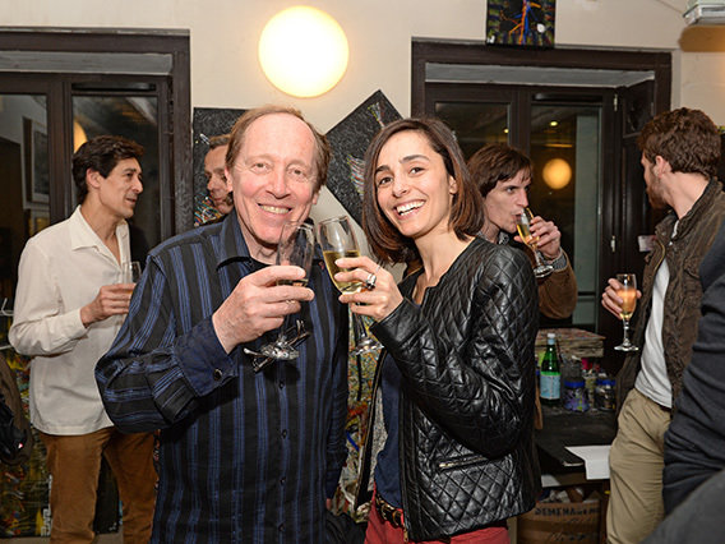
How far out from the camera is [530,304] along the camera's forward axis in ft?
4.46

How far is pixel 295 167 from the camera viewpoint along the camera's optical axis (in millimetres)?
1461

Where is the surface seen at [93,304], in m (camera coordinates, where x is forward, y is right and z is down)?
(2.32, -1.04, 0.13)

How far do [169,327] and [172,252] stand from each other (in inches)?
7.2

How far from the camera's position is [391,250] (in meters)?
1.82

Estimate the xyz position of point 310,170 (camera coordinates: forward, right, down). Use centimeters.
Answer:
(150, -13, -25)

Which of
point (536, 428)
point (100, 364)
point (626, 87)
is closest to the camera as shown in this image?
point (100, 364)

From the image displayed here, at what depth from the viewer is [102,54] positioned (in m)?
3.00

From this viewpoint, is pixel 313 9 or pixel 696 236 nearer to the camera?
pixel 696 236

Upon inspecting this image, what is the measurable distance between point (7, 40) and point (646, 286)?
3182mm

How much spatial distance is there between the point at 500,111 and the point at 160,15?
80.1 inches

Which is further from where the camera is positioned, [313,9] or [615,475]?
[313,9]

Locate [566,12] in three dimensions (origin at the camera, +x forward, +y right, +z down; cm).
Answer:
(318, 108, -137)

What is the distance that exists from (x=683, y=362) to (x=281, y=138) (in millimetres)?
1697

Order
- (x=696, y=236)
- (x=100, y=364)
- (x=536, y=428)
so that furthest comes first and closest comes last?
(x=536, y=428) > (x=696, y=236) > (x=100, y=364)

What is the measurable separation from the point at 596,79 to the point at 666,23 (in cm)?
51

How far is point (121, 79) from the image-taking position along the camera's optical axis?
3.45 meters

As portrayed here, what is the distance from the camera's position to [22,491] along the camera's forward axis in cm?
347

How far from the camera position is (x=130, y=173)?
9.31 feet

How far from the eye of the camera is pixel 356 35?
118 inches

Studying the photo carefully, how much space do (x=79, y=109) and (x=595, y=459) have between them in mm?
3237

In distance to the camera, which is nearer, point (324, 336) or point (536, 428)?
point (324, 336)

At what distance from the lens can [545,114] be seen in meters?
3.78
